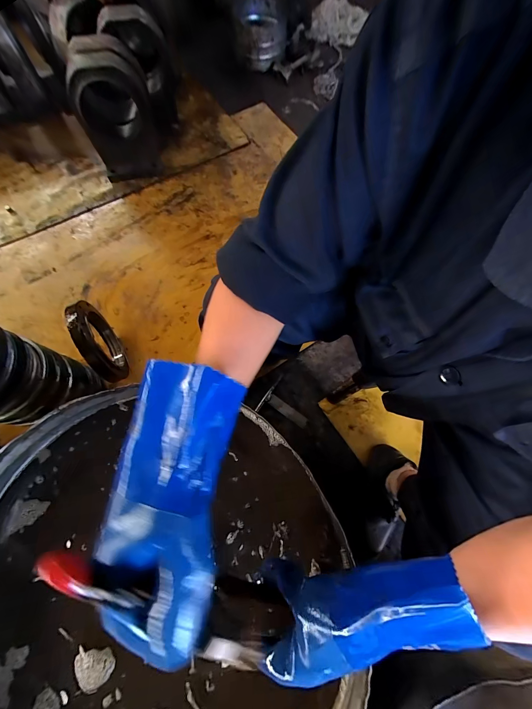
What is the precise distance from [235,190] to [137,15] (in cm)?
58.1

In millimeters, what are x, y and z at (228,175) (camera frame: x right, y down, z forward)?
(-163, -770, 1207)

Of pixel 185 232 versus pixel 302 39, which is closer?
pixel 185 232

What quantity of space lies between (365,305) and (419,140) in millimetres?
176

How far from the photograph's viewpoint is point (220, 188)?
3.871 ft

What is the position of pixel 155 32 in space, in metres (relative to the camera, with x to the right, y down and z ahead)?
(-0.456, -1.321, 1.155)

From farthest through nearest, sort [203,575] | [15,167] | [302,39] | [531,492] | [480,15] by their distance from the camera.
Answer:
[302,39] → [15,167] → [531,492] → [203,575] → [480,15]

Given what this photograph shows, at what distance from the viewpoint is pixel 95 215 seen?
1038 mm

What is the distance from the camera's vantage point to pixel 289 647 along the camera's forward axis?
0.28 meters

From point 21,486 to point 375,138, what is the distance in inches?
24.91

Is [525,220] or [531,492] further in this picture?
[531,492]

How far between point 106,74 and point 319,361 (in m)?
1.10

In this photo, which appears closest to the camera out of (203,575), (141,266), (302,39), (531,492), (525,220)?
(525,220)

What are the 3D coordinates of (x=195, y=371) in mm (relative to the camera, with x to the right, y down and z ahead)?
(-61, 15, 246)

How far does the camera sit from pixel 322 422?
0.83m

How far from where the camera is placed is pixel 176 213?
1.09 m

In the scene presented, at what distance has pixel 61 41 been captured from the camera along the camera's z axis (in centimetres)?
92.2

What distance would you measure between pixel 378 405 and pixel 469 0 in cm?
81.7

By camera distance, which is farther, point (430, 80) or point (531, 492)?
point (531, 492)

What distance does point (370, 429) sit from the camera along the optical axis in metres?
0.82

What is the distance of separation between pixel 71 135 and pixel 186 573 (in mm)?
1603

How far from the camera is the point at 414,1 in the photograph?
5.26 inches

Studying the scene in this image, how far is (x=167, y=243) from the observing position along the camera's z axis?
40.29 inches
